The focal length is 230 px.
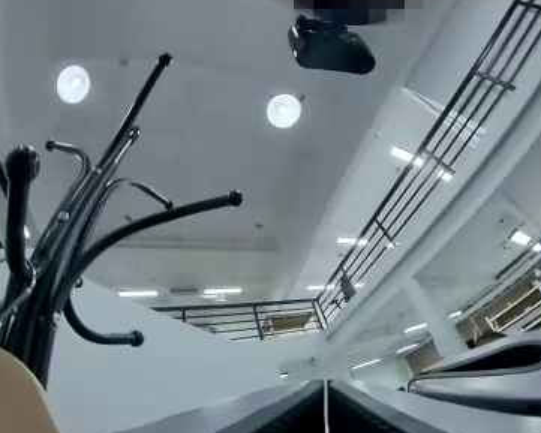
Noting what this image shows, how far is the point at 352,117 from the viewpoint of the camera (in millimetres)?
4771

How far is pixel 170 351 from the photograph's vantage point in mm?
2073

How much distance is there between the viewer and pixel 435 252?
248.9 cm

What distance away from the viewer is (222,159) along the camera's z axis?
5.17m

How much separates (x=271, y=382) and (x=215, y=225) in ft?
14.90

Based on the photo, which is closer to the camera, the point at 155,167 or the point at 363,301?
the point at 363,301

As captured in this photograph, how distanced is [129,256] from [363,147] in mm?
6526

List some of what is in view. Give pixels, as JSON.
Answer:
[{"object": "coat rack", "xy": [20, 216]}]

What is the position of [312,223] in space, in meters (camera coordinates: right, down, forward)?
(1.215, 0.200, 6.634)

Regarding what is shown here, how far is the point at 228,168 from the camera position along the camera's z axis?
5327mm

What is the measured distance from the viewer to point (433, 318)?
224.6 centimetres

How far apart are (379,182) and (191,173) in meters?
4.61

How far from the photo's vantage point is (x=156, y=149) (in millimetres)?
4714

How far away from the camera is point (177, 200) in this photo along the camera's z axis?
5.50 meters

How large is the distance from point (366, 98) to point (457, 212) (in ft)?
10.79

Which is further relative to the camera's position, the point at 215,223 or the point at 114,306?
the point at 215,223

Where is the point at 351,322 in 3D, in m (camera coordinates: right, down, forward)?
(1.504, 2.009, 3.777)
